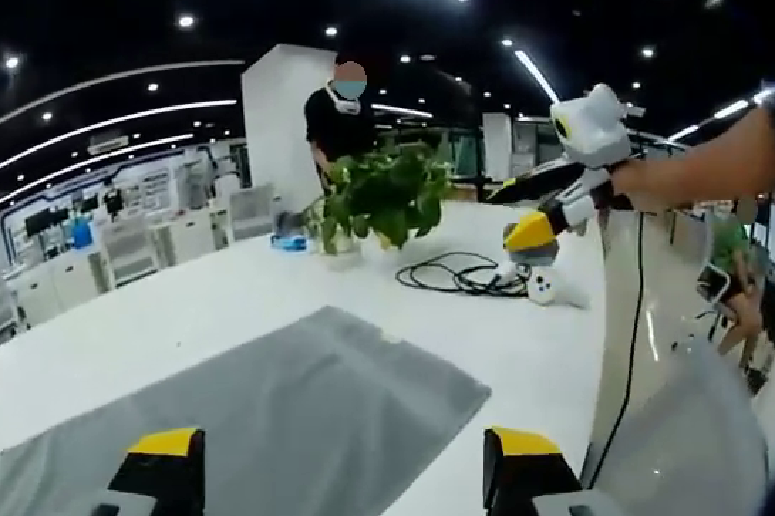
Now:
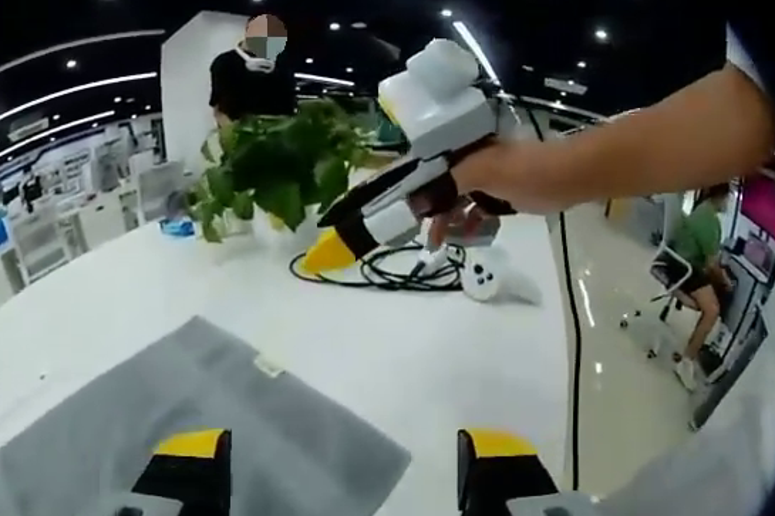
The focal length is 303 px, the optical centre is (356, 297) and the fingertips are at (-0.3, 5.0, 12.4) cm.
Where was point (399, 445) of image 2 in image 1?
[484, 384]
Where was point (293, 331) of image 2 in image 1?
[405, 318]
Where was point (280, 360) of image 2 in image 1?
[398, 334]
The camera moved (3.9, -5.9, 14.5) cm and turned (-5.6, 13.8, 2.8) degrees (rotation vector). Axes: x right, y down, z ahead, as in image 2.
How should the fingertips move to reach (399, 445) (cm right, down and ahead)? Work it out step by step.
Match in image 1: (484, 384)
Lens distortion: small
Corrected for the turn = (484, 384) rotated by (5.6, -13.8, -2.8) degrees = (406, 344)
Parallax in y = 344 - 445 = -101 px
Pixels from centre = 344 - 297 = 47 px
Depth = (focal length * move down - pixels from centre * move ahead) / parallax = (303 * (-5.9) - 47 * 14.5) / (-101) = (-1787.7 - 681.5) / (-101) = -2469.2 / (-101) = 24.4 cm
Right of the camera ≈ 3.8 cm
Down from the camera ≈ 13.1 cm
From the fingertips = (right, down, depth) - fingertips = (3.8, 13.1, 24.4) - (-0.3, 5.0, 12.4) = (4.1, 8.1, 12.0) cm
Would closing now pinch that exact spot? no
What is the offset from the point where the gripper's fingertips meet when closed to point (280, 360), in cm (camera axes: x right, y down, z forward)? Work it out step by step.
Match in image 1: (398, 334)
Lens distortion: small
Corrected for the turn = (398, 334) rotated by (5.6, -13.8, -2.8) degrees = (326, 304)
Parallax in y = 304 - 360 = -56 px
Pixels from centre = 304 - 297 = 7 px
Depth = (focal length * move down - pixels from centre * move ahead) / parallax = (303 * (-5.9) - 7 * 14.5) / (-56) = (-1787.7 - 101.5) / (-56) = -1889.2 / (-56) = 33.7 cm
Right of the camera ≈ -8.8 cm
Down from the camera ≈ 7.3 cm
From the fingertips = (right, down, depth) - fingertips = (-8.8, 7.3, 33.7) - (-0.3, 5.0, 12.4) = (-8.5, 2.3, 21.3) cm
Would closing now pinch that exact spot? no
